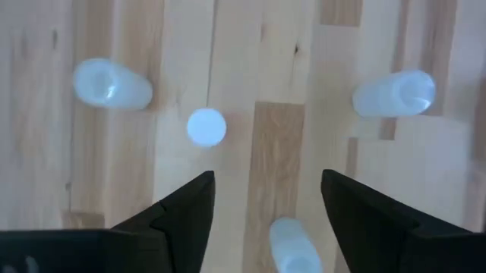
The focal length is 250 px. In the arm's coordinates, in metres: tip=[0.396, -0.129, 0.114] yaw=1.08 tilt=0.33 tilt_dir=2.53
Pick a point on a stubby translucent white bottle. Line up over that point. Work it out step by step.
Stubby translucent white bottle: at (294, 253)
Spot straight below the gripper: (251, 157)
Offset right in the picture: about 0.027 m
Offset up in the picture: about -0.063 m
Picture right, in the arm's axes = (cos(yaw), sin(yaw)) = (cos(1.08), sin(1.08)) = (0.471, 0.882)
Picture up, in the arm's axes = (-sin(yaw), cos(yaw)) = (-0.882, 0.471)
Move = offset right * picture right + offset up * picture up = 0.027 * (0.471, 0.882) + (-0.063) * (-0.882, 0.471) = (0.068, -0.006) m
Goal = tip + move = (0.396, -0.129) + (0.068, -0.006) = (0.464, -0.135) m
Length of the move = sqrt(0.068^2 + (-0.006)^2) = 0.068 m
Lined up before the move (within 0.02 m)? 0.068 >= 0.02, so no
